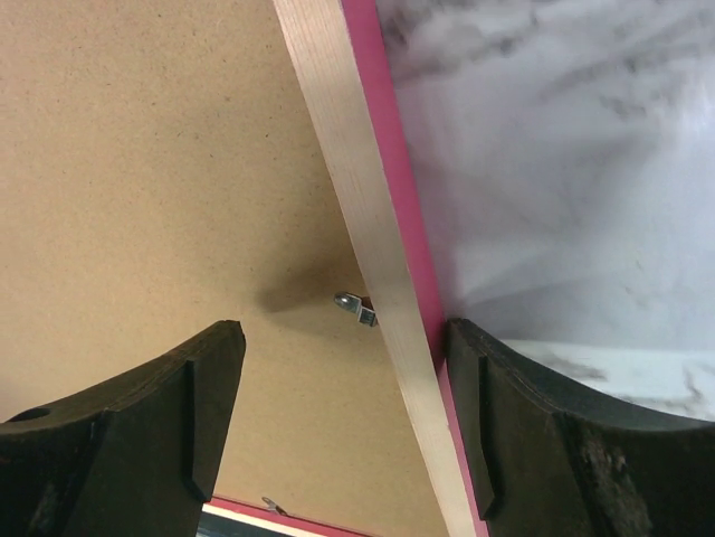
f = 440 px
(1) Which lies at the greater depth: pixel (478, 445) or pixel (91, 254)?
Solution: I'd go with pixel (91, 254).
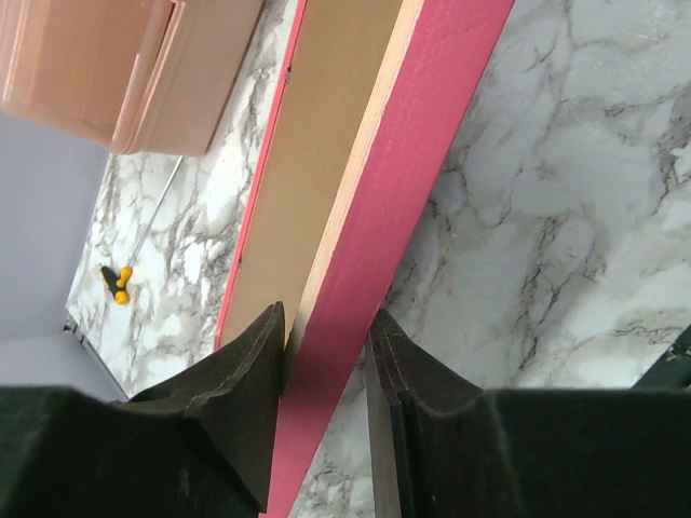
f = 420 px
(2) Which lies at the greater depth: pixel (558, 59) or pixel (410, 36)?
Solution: I'd go with pixel (558, 59).
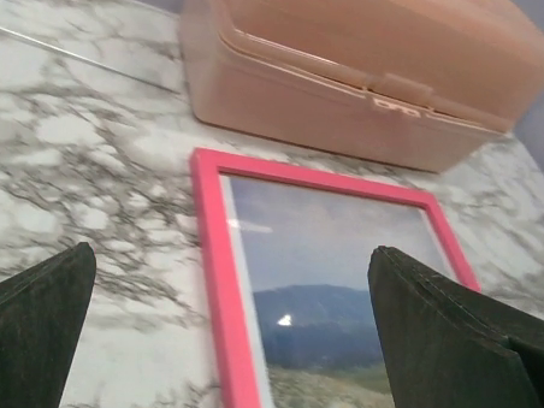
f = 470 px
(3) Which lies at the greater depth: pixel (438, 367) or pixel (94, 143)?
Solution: I'd go with pixel (94, 143).
